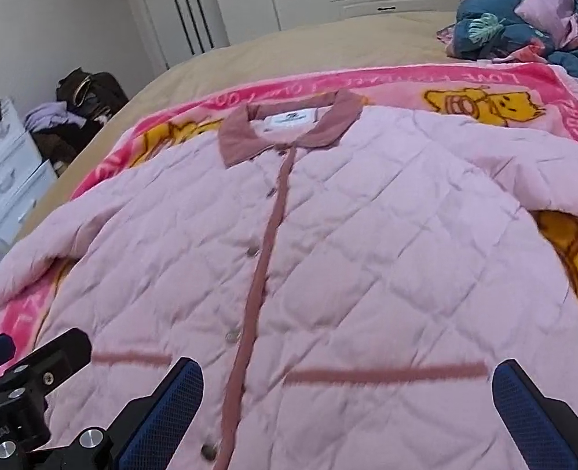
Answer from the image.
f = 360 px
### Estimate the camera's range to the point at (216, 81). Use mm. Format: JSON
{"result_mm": 1076}

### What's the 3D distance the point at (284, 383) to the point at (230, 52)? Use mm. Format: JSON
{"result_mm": 1558}

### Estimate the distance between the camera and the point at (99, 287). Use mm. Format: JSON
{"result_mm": 388}

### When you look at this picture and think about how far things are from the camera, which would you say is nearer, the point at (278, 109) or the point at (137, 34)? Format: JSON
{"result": "point at (278, 109)"}

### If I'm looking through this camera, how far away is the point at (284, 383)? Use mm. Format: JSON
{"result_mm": 241}

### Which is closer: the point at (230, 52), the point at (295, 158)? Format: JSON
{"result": "point at (295, 158)"}

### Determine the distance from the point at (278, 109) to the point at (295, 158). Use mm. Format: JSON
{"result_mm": 194}

